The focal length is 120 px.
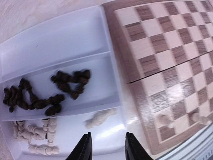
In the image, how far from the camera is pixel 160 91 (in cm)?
17.2

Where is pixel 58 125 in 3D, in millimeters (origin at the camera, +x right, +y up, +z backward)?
(-92, -87, -200)

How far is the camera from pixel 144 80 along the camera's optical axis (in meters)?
0.173

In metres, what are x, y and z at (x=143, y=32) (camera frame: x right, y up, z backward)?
(0.059, 0.076, -0.173)

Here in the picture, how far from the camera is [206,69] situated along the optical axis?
6.67 inches

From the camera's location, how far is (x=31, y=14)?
204 mm

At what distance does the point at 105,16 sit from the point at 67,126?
0.205 metres

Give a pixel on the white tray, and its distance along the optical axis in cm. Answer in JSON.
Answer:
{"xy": [67, 40], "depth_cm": 19.9}

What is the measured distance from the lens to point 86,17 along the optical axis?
192mm

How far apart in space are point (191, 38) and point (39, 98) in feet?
1.029

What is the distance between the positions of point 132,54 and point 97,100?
0.095 metres

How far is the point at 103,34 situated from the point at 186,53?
0.151m

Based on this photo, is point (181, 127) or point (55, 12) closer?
point (181, 127)

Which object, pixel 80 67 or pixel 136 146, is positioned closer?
pixel 136 146

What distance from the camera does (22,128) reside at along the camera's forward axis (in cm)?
19.8

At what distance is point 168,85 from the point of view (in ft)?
0.563

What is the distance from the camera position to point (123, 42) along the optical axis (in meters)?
0.174

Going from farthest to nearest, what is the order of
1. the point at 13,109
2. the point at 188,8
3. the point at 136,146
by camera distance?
1. the point at 13,109
2. the point at 188,8
3. the point at 136,146
